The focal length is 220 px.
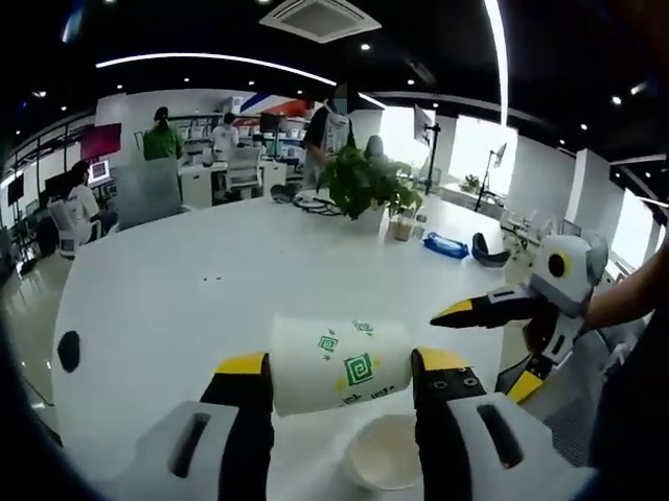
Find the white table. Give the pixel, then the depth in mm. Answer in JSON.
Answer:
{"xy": [188, 303], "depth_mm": 369}

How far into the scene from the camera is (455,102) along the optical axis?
4037 millimetres

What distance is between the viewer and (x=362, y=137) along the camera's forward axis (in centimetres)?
573.5

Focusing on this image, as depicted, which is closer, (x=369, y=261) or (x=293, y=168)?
(x=369, y=261)

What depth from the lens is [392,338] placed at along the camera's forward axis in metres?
0.12

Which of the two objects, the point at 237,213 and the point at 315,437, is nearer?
the point at 315,437

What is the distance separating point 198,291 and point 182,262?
157 millimetres

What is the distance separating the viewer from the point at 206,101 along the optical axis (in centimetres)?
354.8

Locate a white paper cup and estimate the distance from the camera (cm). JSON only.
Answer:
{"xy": [340, 364], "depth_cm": 9.8}

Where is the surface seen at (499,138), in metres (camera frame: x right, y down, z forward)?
(3.785, -2.649, 3.726)

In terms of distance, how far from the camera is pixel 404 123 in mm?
5039

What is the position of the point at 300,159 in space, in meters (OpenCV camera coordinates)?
(-1.052, -2.441, 5.544)

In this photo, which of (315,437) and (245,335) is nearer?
(315,437)

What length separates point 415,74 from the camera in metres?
3.31

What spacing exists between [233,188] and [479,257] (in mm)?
2860

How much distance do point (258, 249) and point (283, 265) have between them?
11.4cm

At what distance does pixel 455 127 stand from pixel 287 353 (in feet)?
20.04

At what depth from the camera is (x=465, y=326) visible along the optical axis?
201 mm

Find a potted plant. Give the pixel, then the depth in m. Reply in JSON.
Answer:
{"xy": [361, 186], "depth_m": 0.692}

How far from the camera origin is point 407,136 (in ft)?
16.56
